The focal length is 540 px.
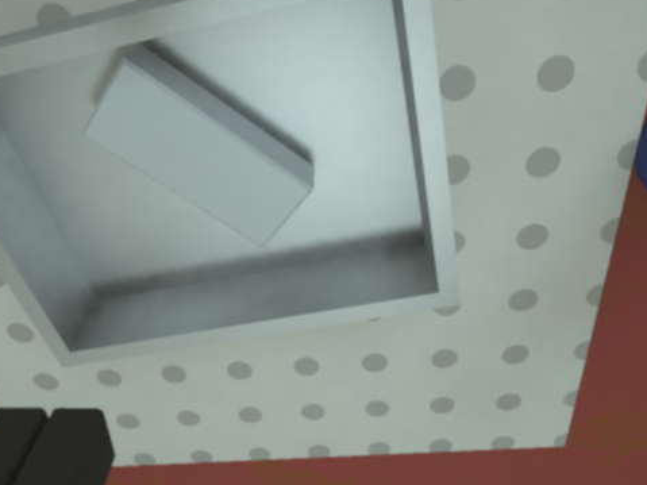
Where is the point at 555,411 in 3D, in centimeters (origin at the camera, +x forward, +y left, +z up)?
(29.3, -12.4, -9.0)

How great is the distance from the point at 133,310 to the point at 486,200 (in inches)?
6.23

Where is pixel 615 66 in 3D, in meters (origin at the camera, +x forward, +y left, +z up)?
(0.194, -0.103, 0.062)

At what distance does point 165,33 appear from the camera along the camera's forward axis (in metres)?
0.151

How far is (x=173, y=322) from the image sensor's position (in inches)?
8.72

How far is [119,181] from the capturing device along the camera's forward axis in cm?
21.4

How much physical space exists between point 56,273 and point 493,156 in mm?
183

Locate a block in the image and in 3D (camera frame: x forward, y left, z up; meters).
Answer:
[199,146], at (0.183, 0.043, 0.033)

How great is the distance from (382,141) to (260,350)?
4.90 inches

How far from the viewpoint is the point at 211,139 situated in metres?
0.182

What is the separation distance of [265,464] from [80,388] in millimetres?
116

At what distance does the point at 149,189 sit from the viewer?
0.708 ft

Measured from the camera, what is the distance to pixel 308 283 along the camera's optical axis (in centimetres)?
22.4

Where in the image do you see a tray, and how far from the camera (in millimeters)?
(149, 245), 230 millimeters

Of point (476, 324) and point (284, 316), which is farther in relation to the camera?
point (476, 324)

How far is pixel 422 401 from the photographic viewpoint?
28.9 cm

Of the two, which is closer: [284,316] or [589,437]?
[284,316]

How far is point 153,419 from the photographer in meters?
0.297
